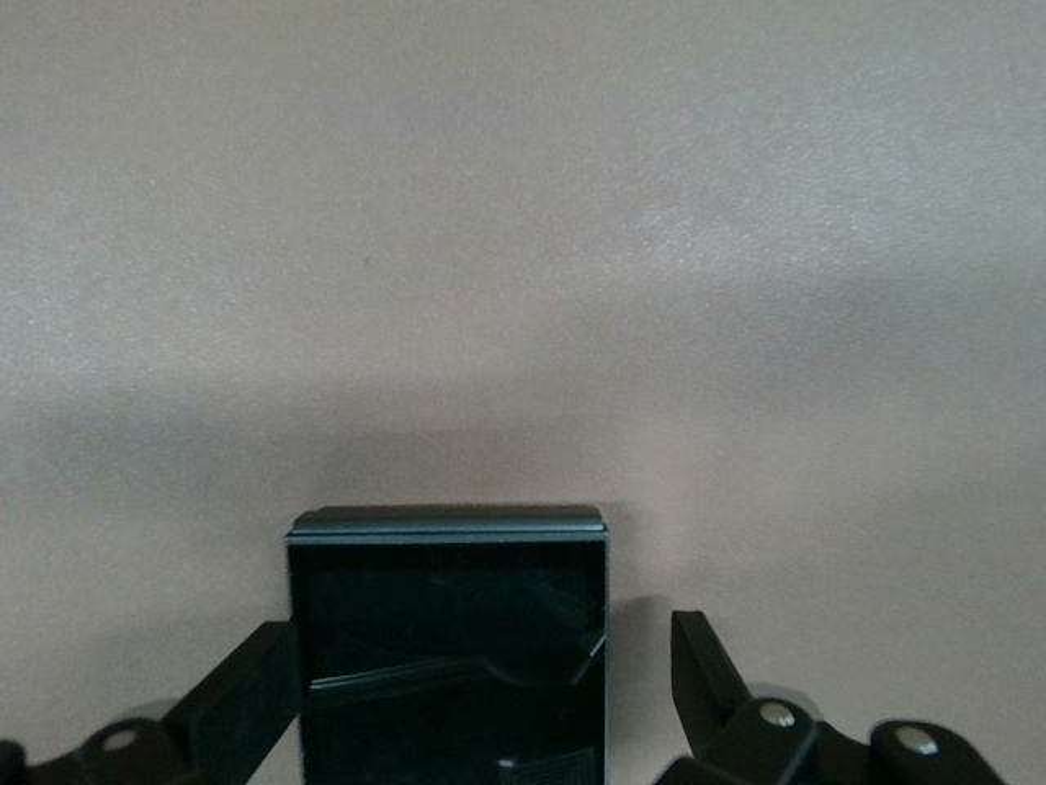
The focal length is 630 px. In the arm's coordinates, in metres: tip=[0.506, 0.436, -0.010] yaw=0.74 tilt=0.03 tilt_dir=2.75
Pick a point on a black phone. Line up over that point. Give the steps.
Black phone: at (450, 646)
Where the gripper would land: (485, 625)
Error right in the image ≈ -0.005 m
Error up in the image ≈ 0.008 m, after correcting for the viewing angle (in raw pixels, the point is below the landing spot)
Image right, in the arm's axes = (cos(yaw), sin(yaw)) = (cos(0.74), sin(0.74)) = (0.738, 0.674)
Image up, in the arm's axes = (-sin(yaw), cos(yaw)) = (-0.674, 0.738)
Move = error right · image right + error up · image up = -0.005 · (0.738, 0.674) + 0.008 · (-0.674, 0.738) = (-0.009, 0.003) m
Goal = tip + move = (0.506, 0.436) + (-0.009, 0.003) = (0.497, 0.439) m
Length of the move = √((-0.009)² + 0.003²) = 0.009 m
Lined up before the move (within 0.02 m)? 0.009 < 0.02, so yes
